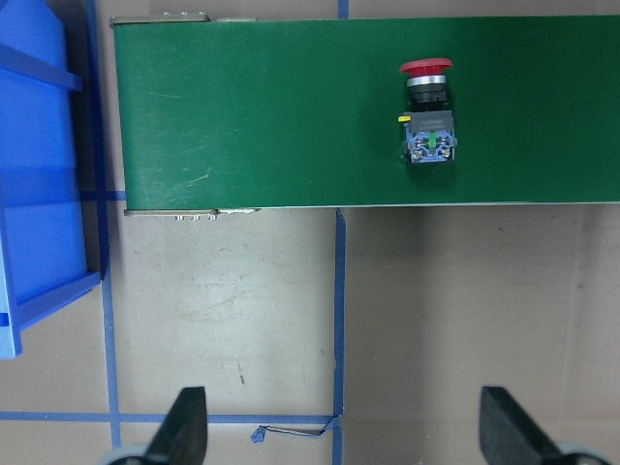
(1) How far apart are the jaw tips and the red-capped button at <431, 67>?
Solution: 28.0 cm
